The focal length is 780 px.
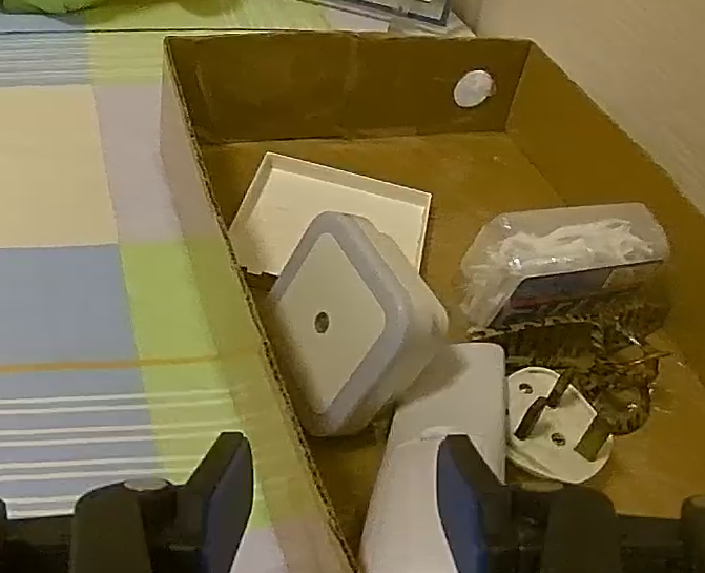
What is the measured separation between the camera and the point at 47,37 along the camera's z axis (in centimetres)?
46.7

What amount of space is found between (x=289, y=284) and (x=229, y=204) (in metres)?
0.092

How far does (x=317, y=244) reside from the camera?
0.282 meters

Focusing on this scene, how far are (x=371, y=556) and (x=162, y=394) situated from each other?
124 millimetres

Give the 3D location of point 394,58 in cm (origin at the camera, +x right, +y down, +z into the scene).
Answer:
(2.3, -12.2, 40.8)

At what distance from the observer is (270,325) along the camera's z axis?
0.297 meters

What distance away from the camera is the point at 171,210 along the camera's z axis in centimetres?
36.4

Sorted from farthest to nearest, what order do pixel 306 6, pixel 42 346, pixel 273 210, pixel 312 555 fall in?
pixel 306 6
pixel 273 210
pixel 42 346
pixel 312 555

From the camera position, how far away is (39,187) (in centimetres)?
35.8

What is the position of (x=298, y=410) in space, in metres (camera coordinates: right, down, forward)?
(-0.019, 0.045, 0.282)

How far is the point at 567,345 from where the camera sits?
12.70 inches

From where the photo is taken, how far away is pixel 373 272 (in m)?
0.264

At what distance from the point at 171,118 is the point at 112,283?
7.6 centimetres

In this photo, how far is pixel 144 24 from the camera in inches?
19.52

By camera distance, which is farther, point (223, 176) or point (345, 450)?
point (223, 176)

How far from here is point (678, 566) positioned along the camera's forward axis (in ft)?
0.294

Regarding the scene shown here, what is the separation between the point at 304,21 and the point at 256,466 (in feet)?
1.228

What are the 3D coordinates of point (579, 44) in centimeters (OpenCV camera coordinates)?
(14.8, -15.6, 47.9)

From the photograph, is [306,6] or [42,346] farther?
[306,6]

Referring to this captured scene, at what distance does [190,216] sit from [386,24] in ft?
0.999

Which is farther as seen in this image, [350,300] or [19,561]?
[350,300]

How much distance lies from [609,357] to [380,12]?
350 mm

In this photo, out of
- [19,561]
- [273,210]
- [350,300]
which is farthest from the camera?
[273,210]
